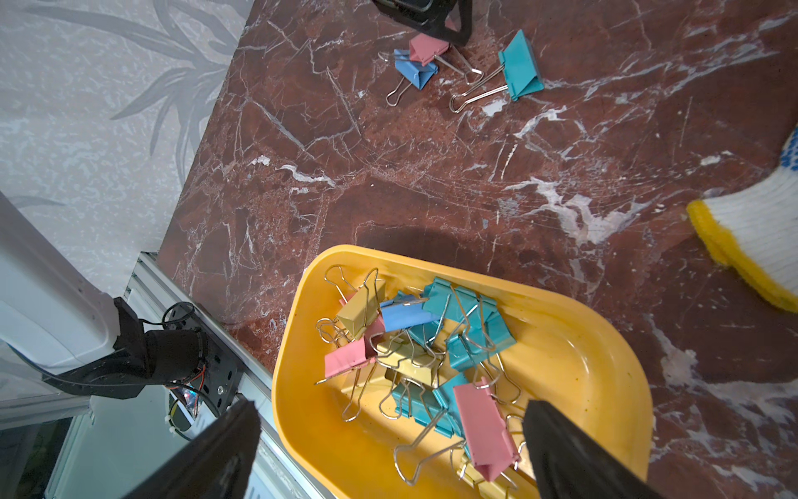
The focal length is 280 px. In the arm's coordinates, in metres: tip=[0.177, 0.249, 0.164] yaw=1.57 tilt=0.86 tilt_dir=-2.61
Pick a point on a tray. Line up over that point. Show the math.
Tray: pixel (296, 341)
Going straight down, the gripper lands at: (486, 364)
Gap right in the image ≈ -0.157 m
Gap up in the image ≈ 0.013 m
Image right, in the arm's axes = (cos(yaw), sin(yaw)) = (cos(1.57), sin(1.57)) = (0.001, 1.000)
Image up, in the arm's axes = (-sin(yaw), cos(yaw)) = (-1.000, 0.001)
Move = gap right * image right + gap up * image up = -0.157 * (0.001, 1.000) + 0.013 * (-1.000, 0.001) = (-0.013, -0.157) m
Goal = tip + move = (0.177, 0.249) + (-0.013, -0.157) = (0.164, 0.092) m
Distance to move = sqrt((-0.013)^2 + (-0.157)^2) = 0.158 m
Lined up to begin with (within 0.02 m)? 0.158 >= 0.02, so no
